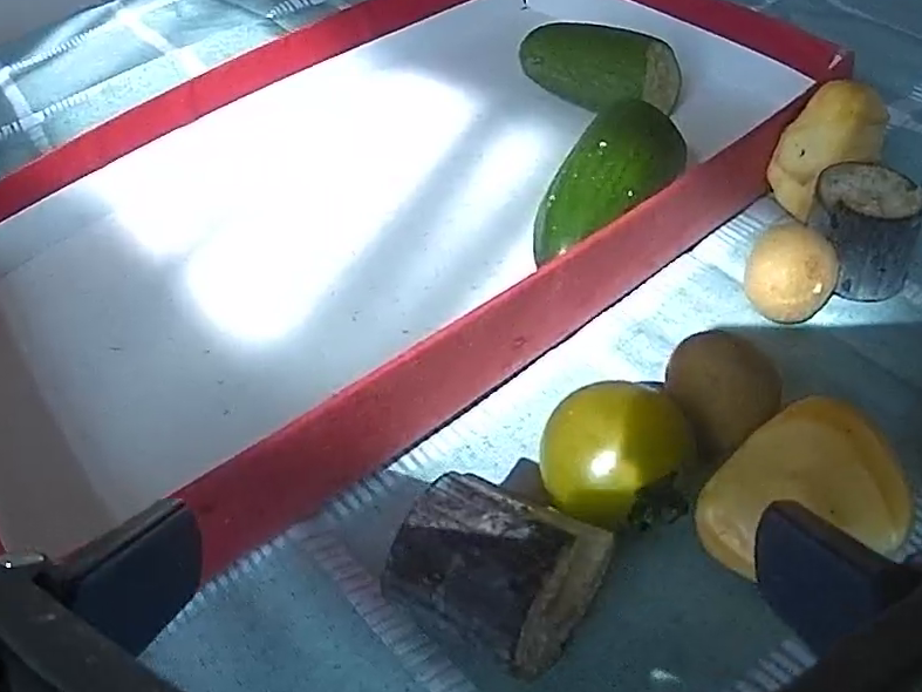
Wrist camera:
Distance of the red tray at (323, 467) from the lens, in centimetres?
20

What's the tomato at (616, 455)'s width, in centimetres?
3

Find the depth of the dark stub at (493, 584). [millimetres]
158

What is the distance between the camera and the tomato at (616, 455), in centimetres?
18

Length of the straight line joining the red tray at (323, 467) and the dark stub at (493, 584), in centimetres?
6

